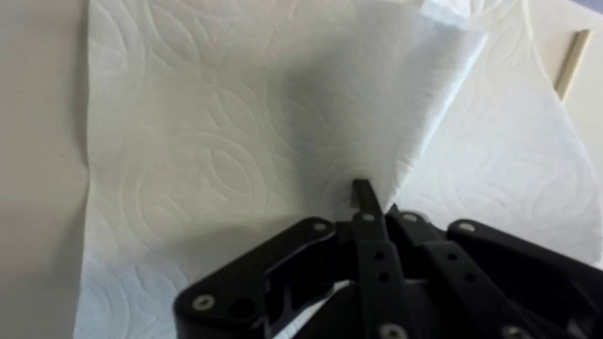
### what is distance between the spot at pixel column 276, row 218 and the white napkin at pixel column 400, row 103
0.080 meters

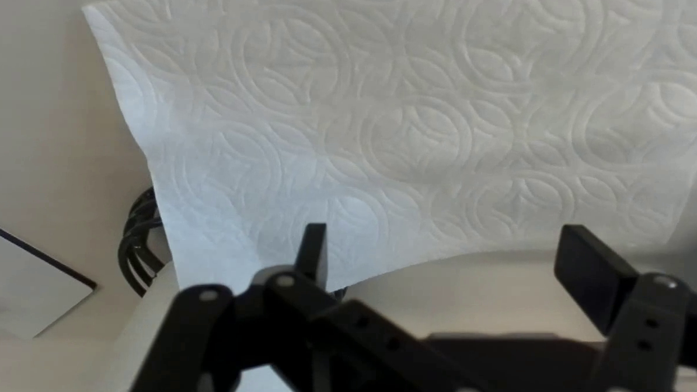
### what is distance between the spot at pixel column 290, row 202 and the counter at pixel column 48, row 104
0.151 meters

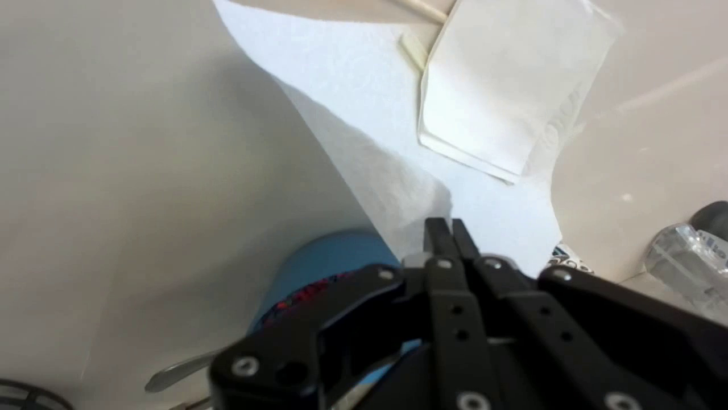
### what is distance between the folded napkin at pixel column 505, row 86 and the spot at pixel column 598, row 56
0.073 meters

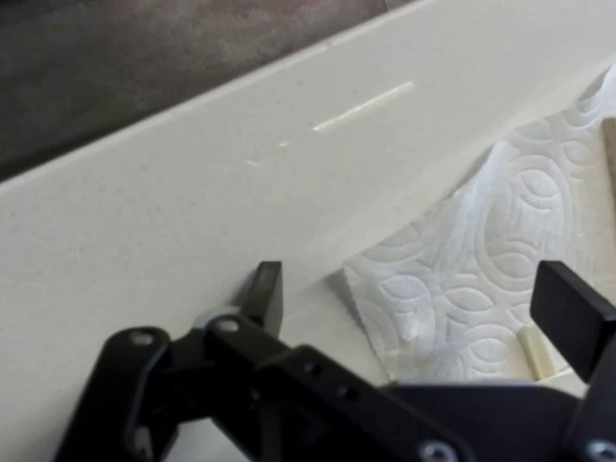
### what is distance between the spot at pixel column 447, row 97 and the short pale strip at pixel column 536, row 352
0.118 meters

